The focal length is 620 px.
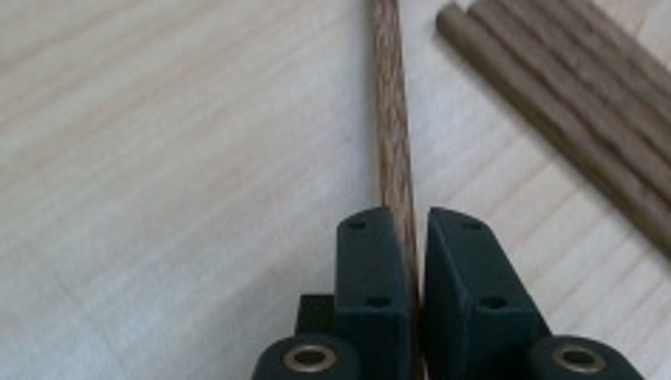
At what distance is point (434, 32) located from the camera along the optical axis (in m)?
0.156

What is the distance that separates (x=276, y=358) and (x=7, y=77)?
0.115m

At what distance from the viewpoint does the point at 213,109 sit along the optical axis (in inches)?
5.73

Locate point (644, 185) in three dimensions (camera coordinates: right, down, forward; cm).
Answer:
(6.8, -0.1, 13.4)

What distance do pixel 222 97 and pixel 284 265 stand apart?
4.4 centimetres

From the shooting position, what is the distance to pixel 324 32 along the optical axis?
0.156 m

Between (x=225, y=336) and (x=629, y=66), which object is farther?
(x=629, y=66)

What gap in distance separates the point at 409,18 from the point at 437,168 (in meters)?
0.043

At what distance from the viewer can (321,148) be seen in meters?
0.141

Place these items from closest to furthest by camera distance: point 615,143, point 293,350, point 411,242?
1. point 293,350
2. point 411,242
3. point 615,143

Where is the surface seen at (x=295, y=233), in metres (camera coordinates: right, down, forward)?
(-0.008, 0.010, 0.132)

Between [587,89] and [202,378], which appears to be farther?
[587,89]

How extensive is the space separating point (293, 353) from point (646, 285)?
0.090 metres

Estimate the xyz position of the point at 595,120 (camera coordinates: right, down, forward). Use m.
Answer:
(0.059, -0.016, 0.139)

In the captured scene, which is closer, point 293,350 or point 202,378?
point 293,350

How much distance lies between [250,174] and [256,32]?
3.9 centimetres

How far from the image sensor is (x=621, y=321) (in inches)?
4.87

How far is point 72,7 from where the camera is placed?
0.158 m

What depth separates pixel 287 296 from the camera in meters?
0.125

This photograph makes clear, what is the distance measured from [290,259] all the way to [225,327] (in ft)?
0.063

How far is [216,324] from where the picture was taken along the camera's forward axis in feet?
0.403

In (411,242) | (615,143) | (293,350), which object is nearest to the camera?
(293,350)

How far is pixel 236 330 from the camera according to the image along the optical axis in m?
0.122
